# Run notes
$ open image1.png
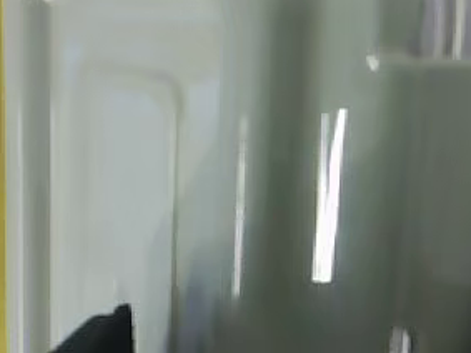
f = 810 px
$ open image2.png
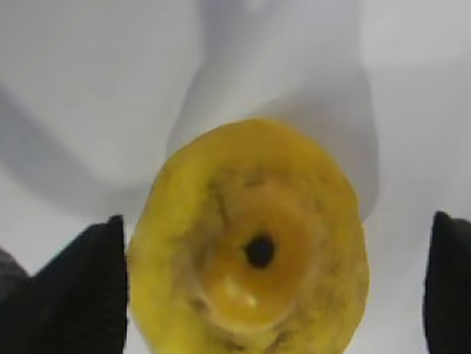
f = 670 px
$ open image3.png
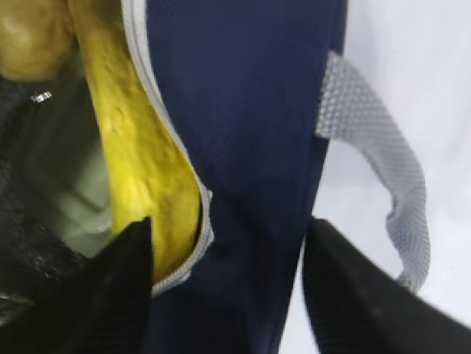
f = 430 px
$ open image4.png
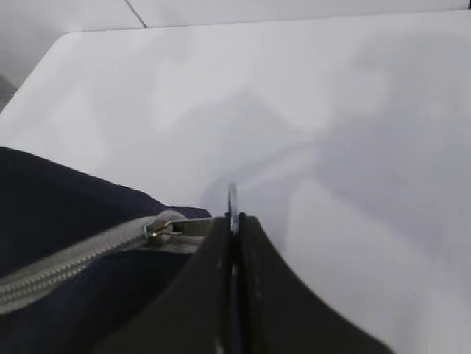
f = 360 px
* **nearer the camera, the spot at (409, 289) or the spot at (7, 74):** The spot at (409, 289)
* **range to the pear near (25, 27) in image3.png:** 21 cm
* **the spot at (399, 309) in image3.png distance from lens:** 8 cm
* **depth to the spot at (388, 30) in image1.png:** 10 cm
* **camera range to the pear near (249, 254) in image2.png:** 15 cm
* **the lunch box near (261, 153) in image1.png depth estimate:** 11 cm
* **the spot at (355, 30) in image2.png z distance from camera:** 22 cm
